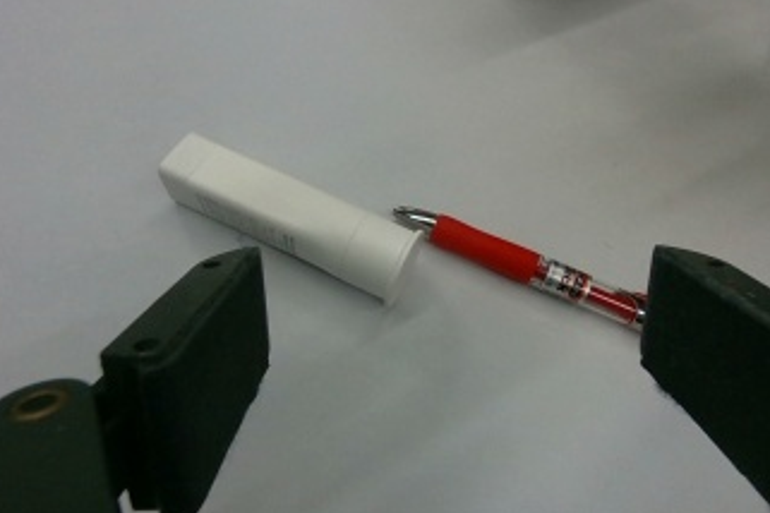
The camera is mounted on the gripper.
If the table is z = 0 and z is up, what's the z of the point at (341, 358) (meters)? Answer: 0.000 metres.
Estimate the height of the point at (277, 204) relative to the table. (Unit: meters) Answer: 0.019 metres.
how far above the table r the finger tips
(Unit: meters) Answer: 0.065 metres.
